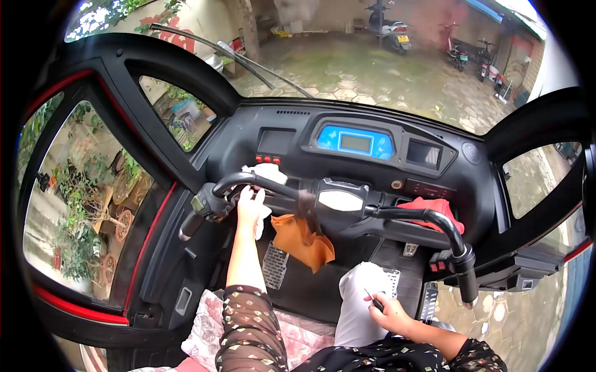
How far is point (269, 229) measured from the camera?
0.97 meters

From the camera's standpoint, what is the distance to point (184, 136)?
1.86 metres

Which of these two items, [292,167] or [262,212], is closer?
[262,212]

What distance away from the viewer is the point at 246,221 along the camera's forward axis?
404 mm

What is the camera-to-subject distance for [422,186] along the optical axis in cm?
48.5

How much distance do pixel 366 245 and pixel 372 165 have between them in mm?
285

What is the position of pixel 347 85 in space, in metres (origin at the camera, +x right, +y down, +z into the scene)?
(0.513, -1.399, 2.148)

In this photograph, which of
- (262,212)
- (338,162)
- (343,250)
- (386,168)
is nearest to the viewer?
(262,212)

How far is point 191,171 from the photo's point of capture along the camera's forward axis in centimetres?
51.6

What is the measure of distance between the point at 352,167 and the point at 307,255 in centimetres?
30.0

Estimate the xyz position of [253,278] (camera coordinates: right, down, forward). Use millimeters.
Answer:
(-107, 169, 342)

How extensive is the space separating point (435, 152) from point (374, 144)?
7.47 inches

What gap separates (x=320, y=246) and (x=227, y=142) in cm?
45.7

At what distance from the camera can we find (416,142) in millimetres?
460

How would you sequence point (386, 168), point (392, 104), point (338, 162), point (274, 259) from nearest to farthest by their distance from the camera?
point (386, 168) < point (338, 162) < point (274, 259) < point (392, 104)

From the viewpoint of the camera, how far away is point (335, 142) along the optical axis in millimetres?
533

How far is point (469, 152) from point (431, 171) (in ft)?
0.53

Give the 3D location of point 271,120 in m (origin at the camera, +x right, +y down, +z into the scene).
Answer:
(-0.119, -0.238, 0.589)

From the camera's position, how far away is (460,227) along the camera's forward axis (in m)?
0.41

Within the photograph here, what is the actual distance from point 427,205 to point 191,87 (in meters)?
0.80

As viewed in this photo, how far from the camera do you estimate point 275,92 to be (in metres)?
2.33

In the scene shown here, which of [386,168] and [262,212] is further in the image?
[386,168]
